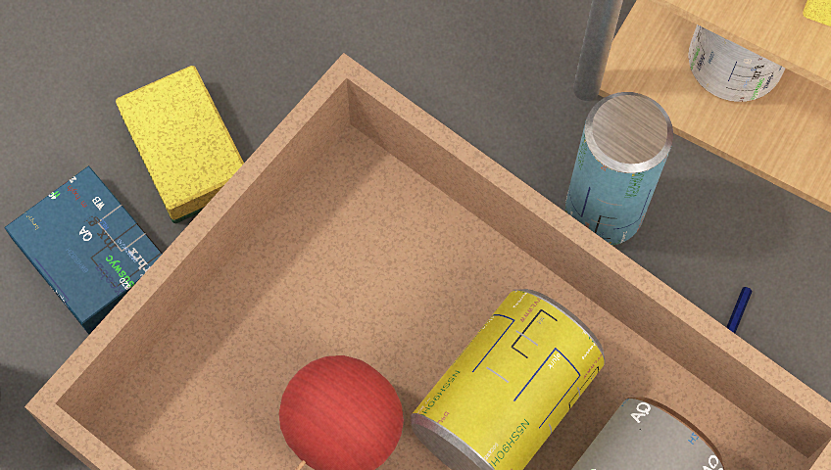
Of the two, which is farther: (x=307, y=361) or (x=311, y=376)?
(x=307, y=361)

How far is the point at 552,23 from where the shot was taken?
1125 millimetres

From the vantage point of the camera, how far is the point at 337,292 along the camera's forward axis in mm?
1051

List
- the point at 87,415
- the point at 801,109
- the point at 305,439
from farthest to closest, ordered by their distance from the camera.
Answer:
the point at 801,109, the point at 87,415, the point at 305,439

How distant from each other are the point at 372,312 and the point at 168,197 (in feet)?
0.505

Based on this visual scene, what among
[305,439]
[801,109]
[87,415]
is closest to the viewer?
[305,439]

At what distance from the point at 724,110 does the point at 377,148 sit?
0.783ft

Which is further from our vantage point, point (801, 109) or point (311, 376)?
point (801, 109)

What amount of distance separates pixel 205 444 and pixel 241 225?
142 millimetres

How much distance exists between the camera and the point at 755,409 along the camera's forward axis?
100.8cm

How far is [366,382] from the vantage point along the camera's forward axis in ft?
3.139

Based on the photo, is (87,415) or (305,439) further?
(87,415)

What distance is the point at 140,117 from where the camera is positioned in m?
1.066

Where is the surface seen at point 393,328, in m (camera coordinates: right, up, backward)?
(-0.014, -0.061, -1.042)

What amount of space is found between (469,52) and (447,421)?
0.293 metres

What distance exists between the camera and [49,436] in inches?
40.13

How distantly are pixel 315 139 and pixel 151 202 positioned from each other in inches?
4.80

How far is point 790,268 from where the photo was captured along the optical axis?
1061 mm

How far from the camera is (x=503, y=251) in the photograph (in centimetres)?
106.1

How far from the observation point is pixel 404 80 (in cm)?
110.9

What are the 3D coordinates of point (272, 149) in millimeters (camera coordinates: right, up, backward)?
(-90, 54, -1008)

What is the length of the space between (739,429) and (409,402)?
212 millimetres

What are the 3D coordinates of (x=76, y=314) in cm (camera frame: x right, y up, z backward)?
(-21.7, -5.1, -102.2)
